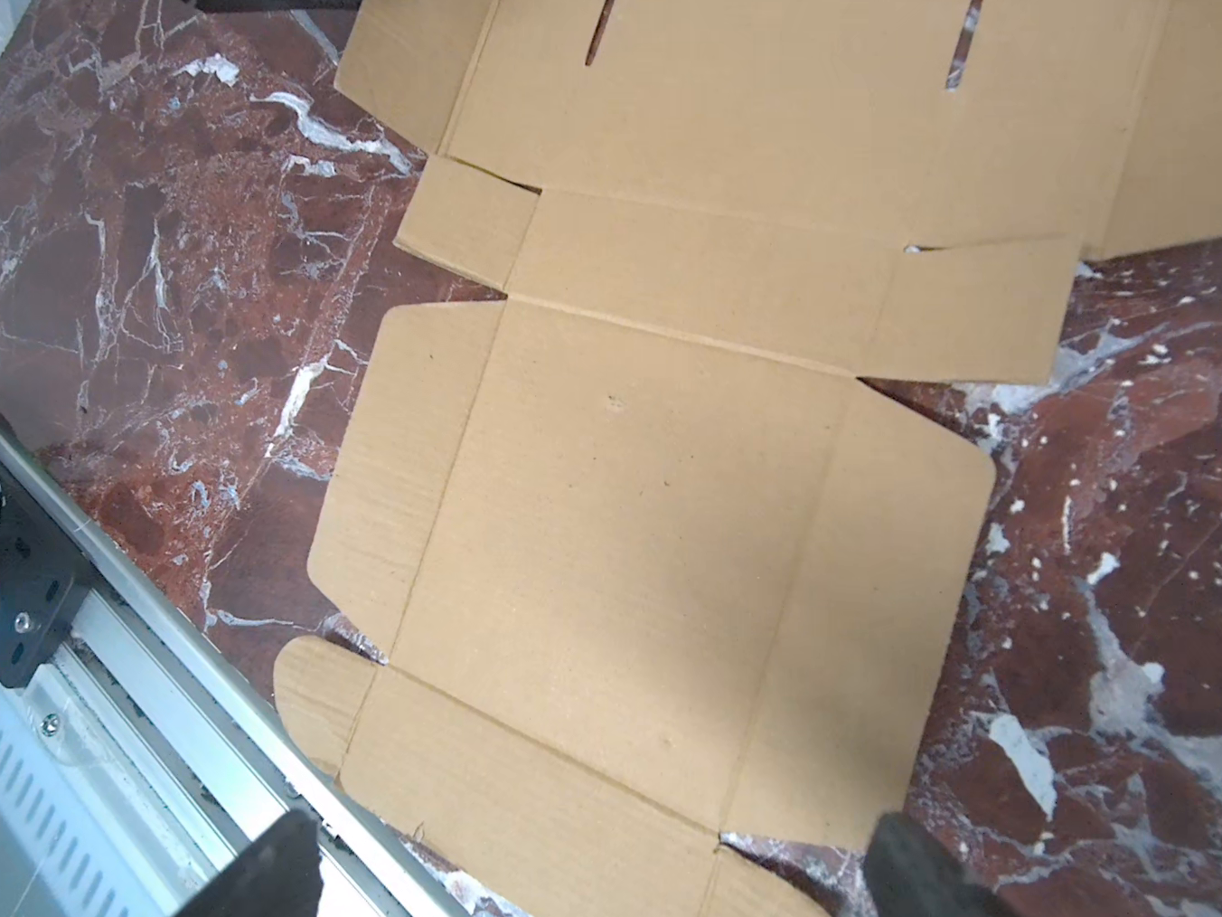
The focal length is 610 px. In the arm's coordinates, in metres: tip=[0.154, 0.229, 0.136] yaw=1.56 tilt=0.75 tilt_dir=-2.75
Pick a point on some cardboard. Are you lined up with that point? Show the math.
Cardboard: at (647, 537)
Where the gripper would land if lowered vertically: (707, 724)
Offset right in the image ≈ -0.020 m
Offset up in the image ≈ 0.061 m
Image right, in the arm's axes = (cos(yaw), sin(yaw)) = (cos(1.56), sin(1.56)) = (0.011, 1.000)
Image up, in the arm's axes = (-sin(yaw), cos(yaw)) = (-1.000, 0.011)
Move = offset right × image right + offset up × image up = -0.020 × (0.011, 1.000) + 0.061 × (-1.000, 0.011) = (-0.061, -0.019) m
Target = tip + move = (0.154, 0.229) + (-0.061, -0.019) = (0.093, 0.210) m
Length of the move = √((-0.061)² + (-0.019)²) = 0.064 m
Lined up (within 0.02 m)? 0.064 ≥ 0.02, so no
